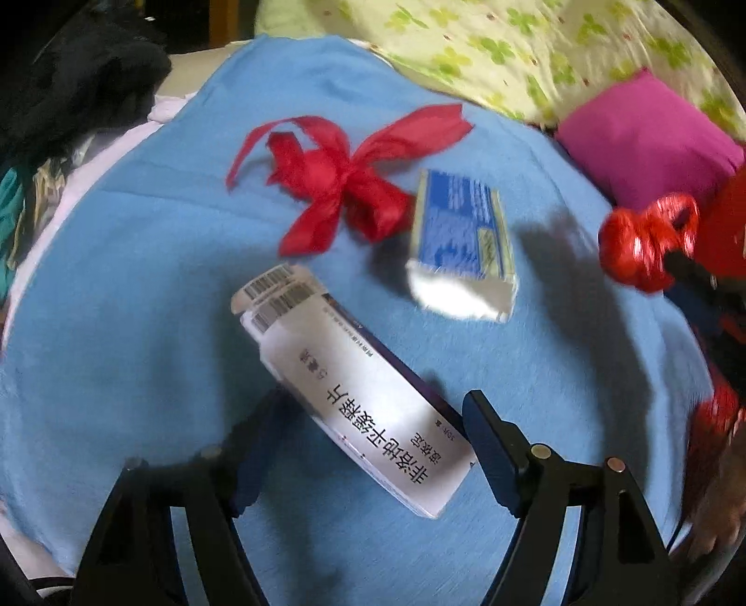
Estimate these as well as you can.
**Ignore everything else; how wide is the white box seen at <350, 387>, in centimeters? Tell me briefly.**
Measured across, the white box seen at <350, 387> comes to 3.9cm.

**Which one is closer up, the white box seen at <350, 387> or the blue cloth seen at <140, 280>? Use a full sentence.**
Comparing how far the white box seen at <350, 387> and the blue cloth seen at <140, 280> are from the camera, the nearer is the white box.

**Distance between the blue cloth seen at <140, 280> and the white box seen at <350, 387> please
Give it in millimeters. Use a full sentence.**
In the real scene, the blue cloth seen at <140, 280> and the white box seen at <350, 387> are separated by 155mm, point to point.

